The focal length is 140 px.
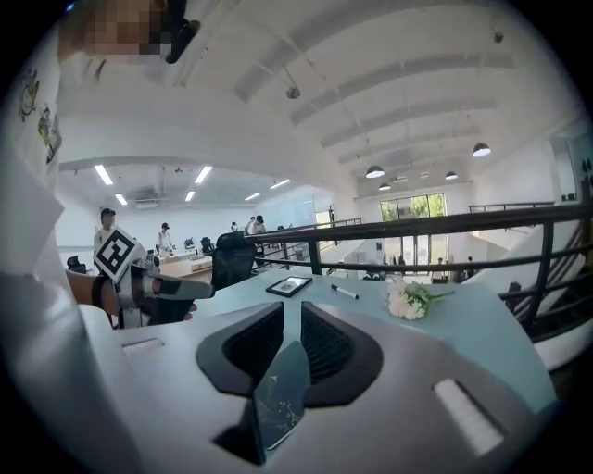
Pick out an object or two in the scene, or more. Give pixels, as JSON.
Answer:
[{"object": "notebook", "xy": [280, 399]}]

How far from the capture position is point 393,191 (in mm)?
5045

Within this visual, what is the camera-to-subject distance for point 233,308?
50.7 centimetres

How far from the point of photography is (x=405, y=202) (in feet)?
15.61

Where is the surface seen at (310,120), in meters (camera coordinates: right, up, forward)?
(0.414, 2.905, 2.981)

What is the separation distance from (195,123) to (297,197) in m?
4.39

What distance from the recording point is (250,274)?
1178 millimetres

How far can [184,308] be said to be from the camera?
0.507 ft

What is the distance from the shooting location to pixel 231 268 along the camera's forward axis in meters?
1.22

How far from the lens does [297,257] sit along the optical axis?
3951mm

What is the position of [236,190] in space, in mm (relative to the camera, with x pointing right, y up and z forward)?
(-2487, 1885, 5592)

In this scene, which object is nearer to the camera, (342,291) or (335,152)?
(342,291)

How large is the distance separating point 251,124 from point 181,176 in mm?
3176

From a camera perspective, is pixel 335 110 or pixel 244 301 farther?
pixel 335 110

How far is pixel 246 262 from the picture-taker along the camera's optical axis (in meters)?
1.21

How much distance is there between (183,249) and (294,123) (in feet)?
17.97

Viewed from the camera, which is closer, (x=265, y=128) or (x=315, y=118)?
(x=265, y=128)

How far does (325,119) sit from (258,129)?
179.3cm
